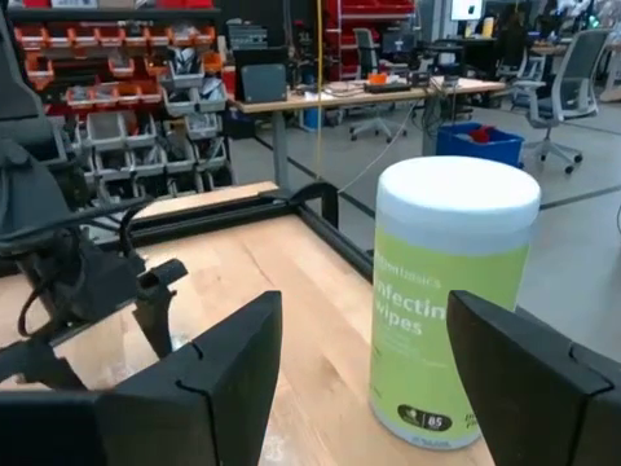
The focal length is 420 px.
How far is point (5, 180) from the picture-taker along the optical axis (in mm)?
287

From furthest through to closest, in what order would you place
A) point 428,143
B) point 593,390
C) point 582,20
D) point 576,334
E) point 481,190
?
point 582,20
point 428,143
point 576,334
point 481,190
point 593,390

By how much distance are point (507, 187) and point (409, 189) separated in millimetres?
63

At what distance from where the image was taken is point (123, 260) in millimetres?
336

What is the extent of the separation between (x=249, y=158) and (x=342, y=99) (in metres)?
1.598

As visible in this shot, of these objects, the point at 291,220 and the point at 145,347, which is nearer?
the point at 145,347

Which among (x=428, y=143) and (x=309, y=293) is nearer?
(x=309, y=293)

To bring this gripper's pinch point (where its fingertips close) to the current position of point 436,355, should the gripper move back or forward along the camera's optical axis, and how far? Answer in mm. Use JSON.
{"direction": "forward", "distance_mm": 175}

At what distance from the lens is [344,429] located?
35.1cm

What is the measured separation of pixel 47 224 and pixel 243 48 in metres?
2.071

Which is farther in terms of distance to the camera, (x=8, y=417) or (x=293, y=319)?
(x=293, y=319)

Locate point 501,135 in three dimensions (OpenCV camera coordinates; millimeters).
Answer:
(1400, -717, 3005)

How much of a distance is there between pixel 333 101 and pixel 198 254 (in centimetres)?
189.0

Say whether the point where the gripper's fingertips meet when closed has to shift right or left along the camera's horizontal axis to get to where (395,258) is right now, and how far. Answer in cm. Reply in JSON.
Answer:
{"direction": "right", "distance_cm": 4.2}

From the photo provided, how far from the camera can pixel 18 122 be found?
0.352 metres

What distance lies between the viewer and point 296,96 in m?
2.394

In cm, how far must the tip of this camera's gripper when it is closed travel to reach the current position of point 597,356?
5.3

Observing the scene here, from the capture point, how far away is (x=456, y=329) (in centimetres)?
9.9

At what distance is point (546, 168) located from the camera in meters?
3.402

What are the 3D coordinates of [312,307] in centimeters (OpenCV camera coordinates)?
(0.3, 9.0, 50.6)

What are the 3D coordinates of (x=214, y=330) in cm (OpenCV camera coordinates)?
(-1.8, 1.9, 8.0)

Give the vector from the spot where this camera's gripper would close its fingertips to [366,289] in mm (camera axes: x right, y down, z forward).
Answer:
(58, 53, 427)

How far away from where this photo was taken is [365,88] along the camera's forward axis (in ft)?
8.611

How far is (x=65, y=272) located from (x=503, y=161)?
3.039m

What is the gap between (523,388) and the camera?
7.1cm

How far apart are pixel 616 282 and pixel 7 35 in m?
2.365

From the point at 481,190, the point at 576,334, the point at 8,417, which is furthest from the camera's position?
the point at 576,334
